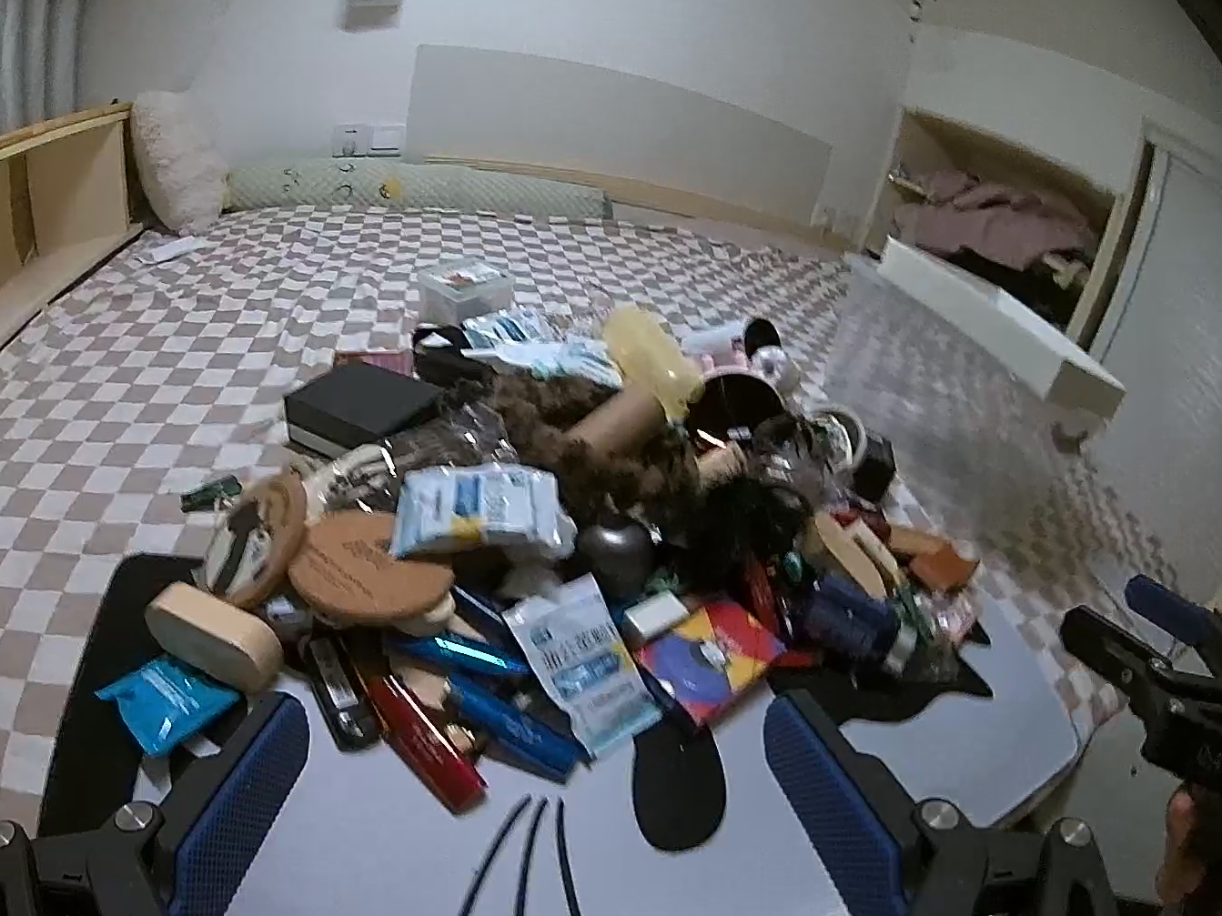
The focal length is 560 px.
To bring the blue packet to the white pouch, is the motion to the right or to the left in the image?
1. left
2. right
2. right
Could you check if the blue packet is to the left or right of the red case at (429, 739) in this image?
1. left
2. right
1. left
